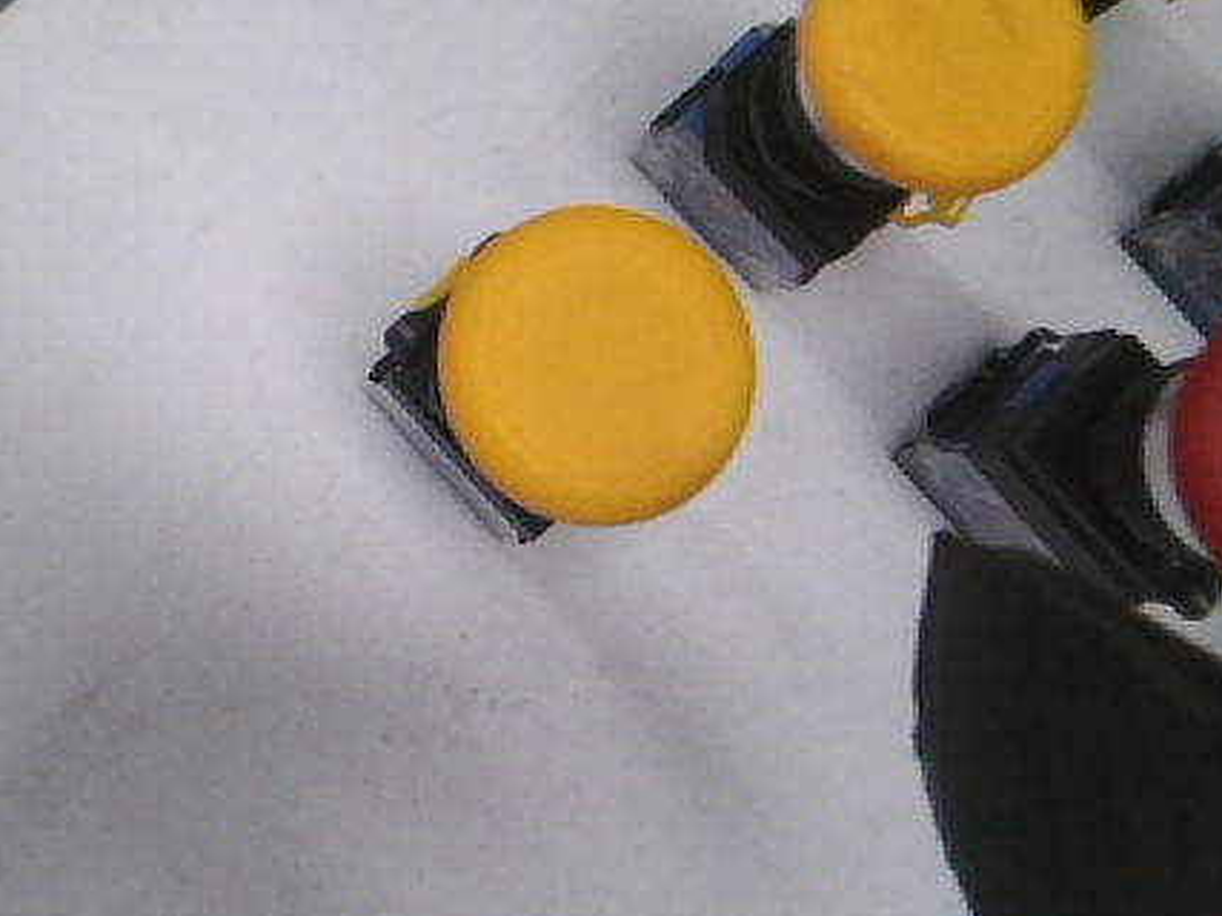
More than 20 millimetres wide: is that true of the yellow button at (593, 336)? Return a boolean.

True

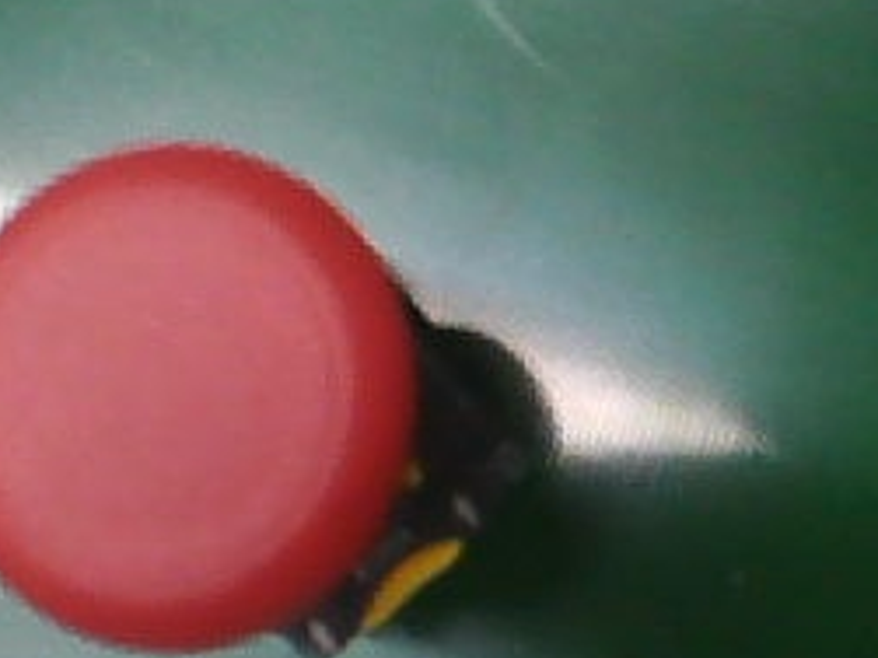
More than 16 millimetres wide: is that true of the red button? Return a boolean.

True

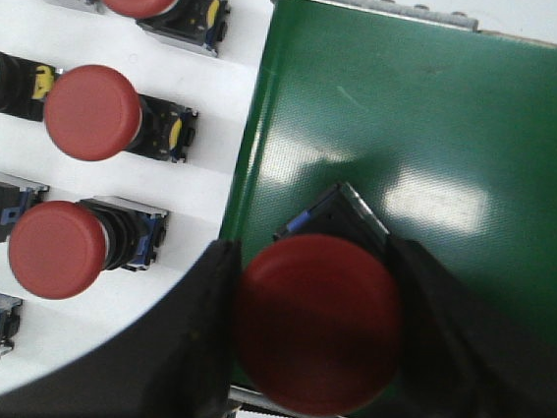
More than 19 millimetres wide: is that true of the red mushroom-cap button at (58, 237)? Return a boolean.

True

